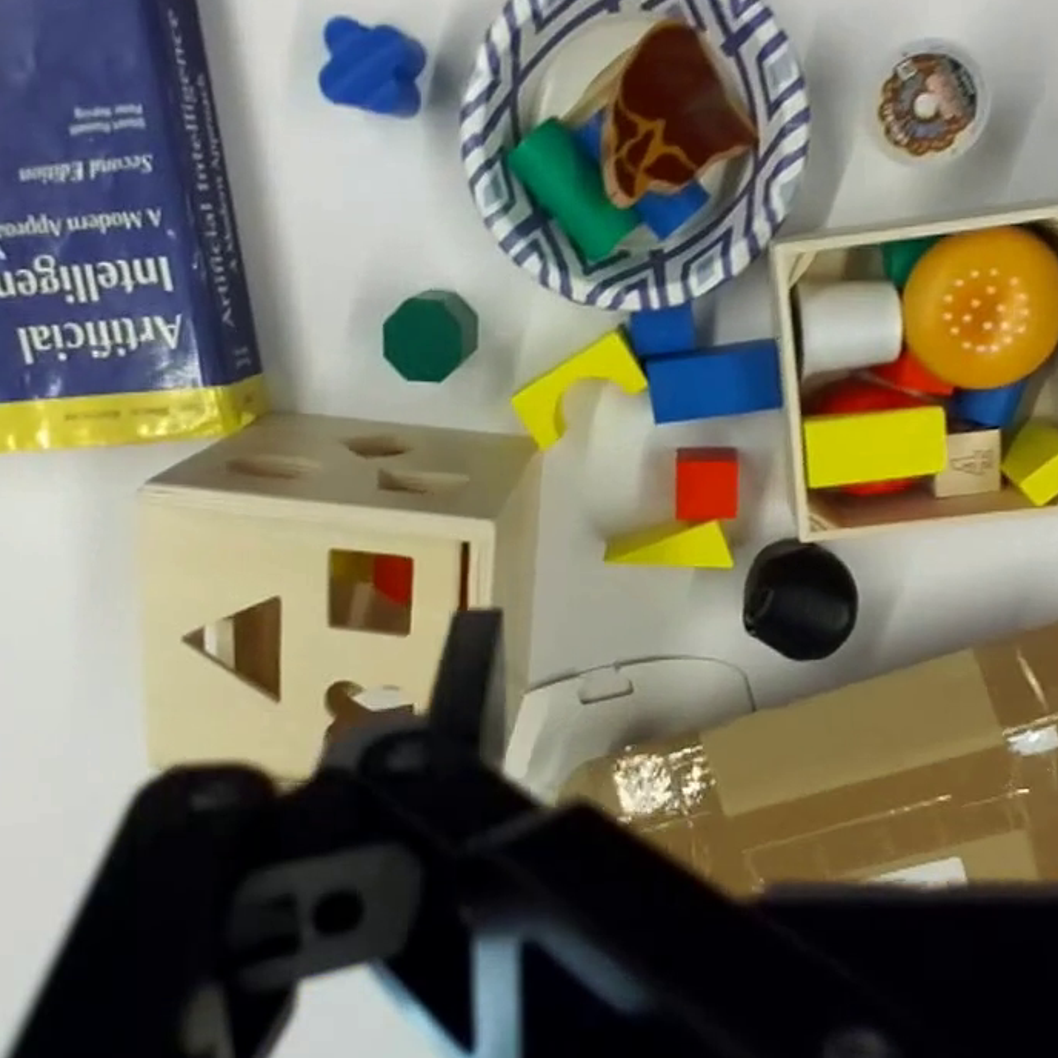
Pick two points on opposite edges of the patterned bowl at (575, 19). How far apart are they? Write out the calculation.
Physical size ≈ 14.9 cm
Opposite edges: (460, 141), (808, 141)
Apparent size = 808 - 460 = 348 px
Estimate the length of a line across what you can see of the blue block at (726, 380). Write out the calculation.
Physical size ≈ 5.9 cm
Opposite edges: (649, 391), (779, 373)
Apparent size = √((779 - 649)² + (391 - 373)²) = 131 px
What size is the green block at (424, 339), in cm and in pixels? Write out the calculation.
Physical size ≈ 4.4 cm
Opposite edges: (395, 366), (466, 303)
Apparent size = √((466 - 395)² + (366 - 303)²) = 95 px
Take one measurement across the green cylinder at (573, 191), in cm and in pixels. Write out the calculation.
Physical size ≈ 6.0 cm
Opposite edges: (527, 136), (618, 244)
Apparent size = √((618 - 527)² + (244 - 136)²) = 141 px
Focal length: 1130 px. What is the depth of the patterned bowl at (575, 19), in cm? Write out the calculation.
Depth = focal length · physical size / apparent size = 1130 · 14.9 / 348 = 48.4 cm
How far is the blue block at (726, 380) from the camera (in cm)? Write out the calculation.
Depth = focal length · physical size / apparent size = 1130 · 5.9 / 131 = 50.9 cm
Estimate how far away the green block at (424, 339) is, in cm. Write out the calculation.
Depth = focal length · physical size / apparent size = 1130 · 4.4 / 95 = 52.3 cm
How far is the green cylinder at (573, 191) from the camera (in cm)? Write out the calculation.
Depth = focal length · physical size / apparent size = 1130 · 6.0 / 141 = 48.1 cm
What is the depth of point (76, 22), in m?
0.479
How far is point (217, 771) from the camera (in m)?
0.111
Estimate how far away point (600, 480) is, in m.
0.560
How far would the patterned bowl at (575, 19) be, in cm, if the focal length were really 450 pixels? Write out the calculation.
Depth = focal length · physical size / apparent size = 450 · 14.9 / 348 = 19.3 cm
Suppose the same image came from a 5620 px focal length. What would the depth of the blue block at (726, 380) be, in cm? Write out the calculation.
Depth = focal length · physical size / apparent size = 5620 · 5.9 / 131 = 253.1 cm
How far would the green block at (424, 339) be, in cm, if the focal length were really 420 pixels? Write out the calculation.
Depth = focal length · physical size / apparent size = 420 · 4.4 / 95 = 19.5 cm
